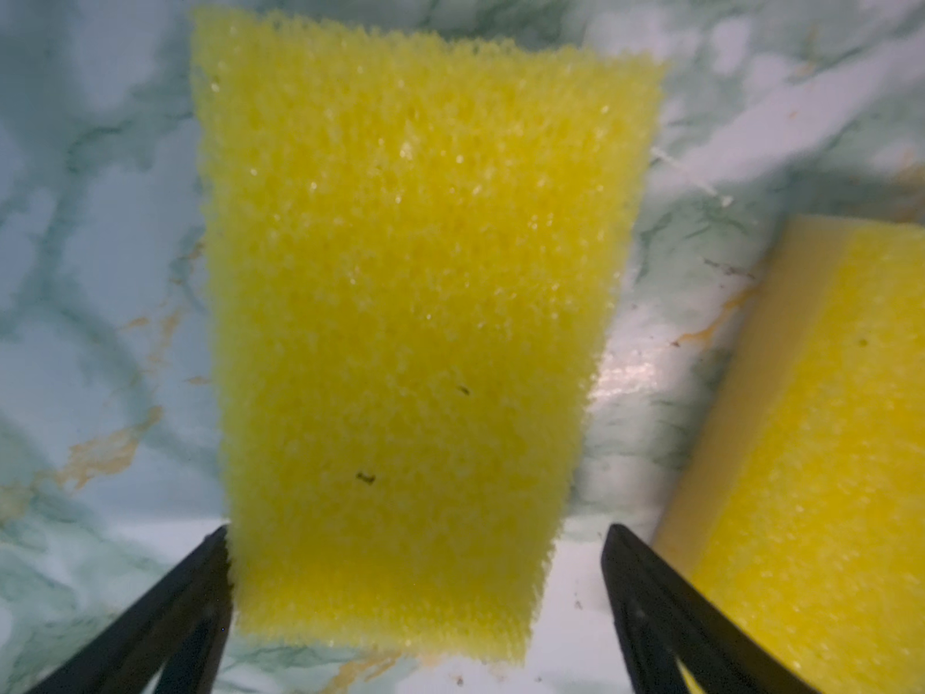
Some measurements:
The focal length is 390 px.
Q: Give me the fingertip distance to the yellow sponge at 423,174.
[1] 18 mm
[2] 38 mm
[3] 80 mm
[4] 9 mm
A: [3] 80 mm
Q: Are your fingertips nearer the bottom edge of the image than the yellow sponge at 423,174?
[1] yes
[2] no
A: [1] yes
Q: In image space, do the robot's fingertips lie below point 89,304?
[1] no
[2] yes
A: [2] yes
